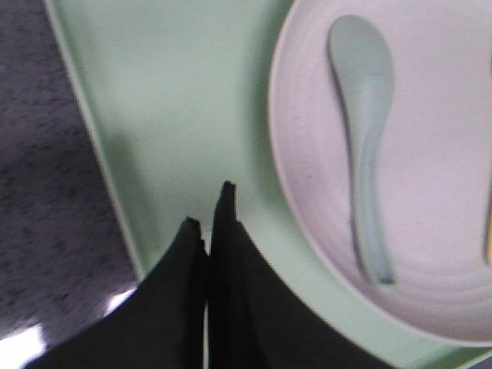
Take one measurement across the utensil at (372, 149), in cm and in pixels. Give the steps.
Actual span ≈ 14.8 cm
Opposite edges: (355, 16), (391, 286)
Apparent span = √((391 − 355)² + (286 − 16)²) = 272 px
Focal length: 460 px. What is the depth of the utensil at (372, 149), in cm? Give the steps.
Distance from the camera = focal length × actual span ÷ apparent span = 460 × 14.8 ÷ 272 = 25.0 cm
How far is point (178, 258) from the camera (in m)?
0.100
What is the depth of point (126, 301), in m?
0.081
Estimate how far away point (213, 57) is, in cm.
23.6
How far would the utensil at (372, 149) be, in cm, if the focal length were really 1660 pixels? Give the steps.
Distance from the camera = focal length × actual span ÷ apparent span = 1660 × 14.8 ÷ 272 = 90.3 cm
